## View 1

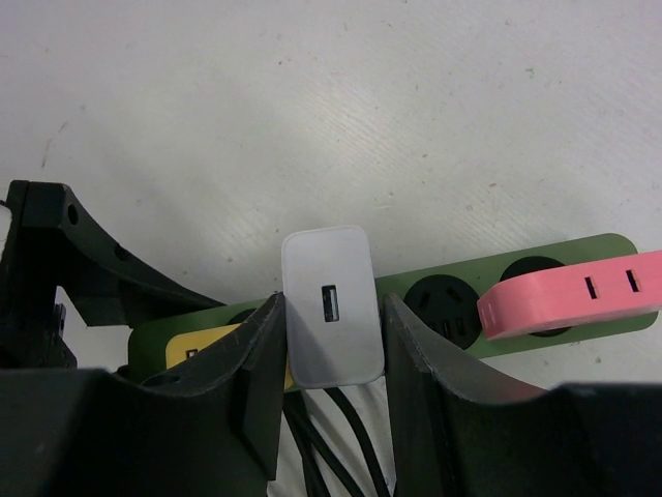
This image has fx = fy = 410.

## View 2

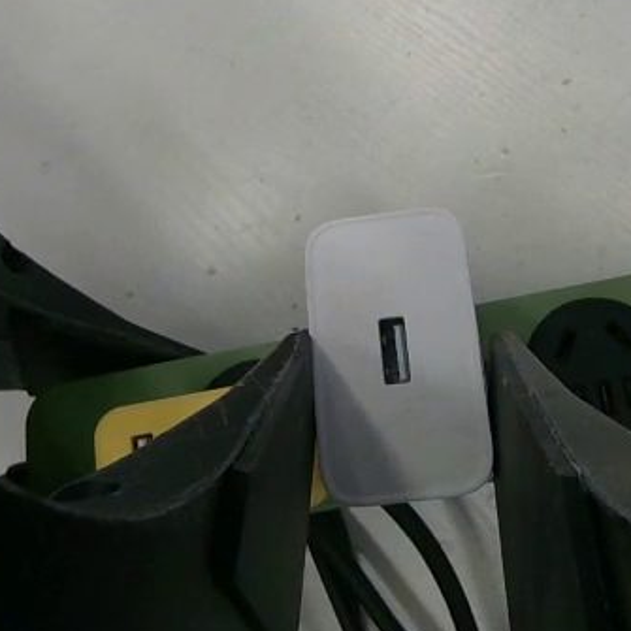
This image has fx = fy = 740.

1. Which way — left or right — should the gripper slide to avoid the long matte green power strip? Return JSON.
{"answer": "right"}
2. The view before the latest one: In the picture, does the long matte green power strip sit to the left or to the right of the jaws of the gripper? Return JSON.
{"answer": "left"}
